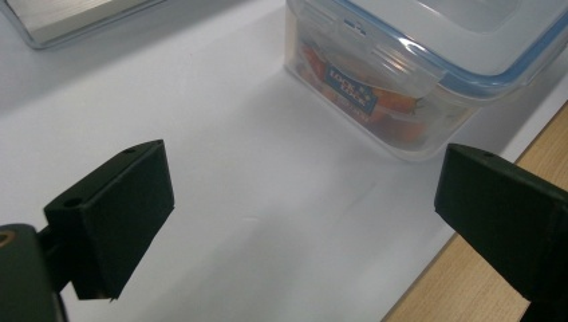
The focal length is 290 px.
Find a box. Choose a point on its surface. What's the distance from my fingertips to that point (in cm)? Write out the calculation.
Where the fingertips would meet: at (310, 166), depth: about 11.2 cm
Box: at (402, 86), depth: about 12.7 cm
Ahead = object depth - fingertip depth = 12.7 - 11.2 = 1.5 cm
Right of the fingertips: about 4.2 cm
Down from the fingertips: about -3.5 cm
Straight-line distance = sqrt(ahead^2 + right^2 + down^2) = sqrt(1.5^2 + 4.2^2 + (-3.5)^2) = 5.7 cm
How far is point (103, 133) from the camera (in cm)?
16.8
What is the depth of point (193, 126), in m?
0.17
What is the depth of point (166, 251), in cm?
13.7
